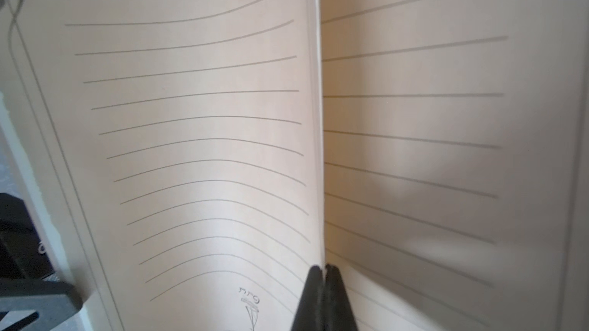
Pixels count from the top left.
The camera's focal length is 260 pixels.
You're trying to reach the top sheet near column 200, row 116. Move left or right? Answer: left
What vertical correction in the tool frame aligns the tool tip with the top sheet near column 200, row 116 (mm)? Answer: up by 31 millimeters
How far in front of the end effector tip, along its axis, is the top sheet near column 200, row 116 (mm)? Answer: 64 millimeters
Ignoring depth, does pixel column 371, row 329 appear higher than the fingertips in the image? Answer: no
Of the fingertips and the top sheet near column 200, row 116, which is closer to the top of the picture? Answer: the top sheet near column 200, row 116
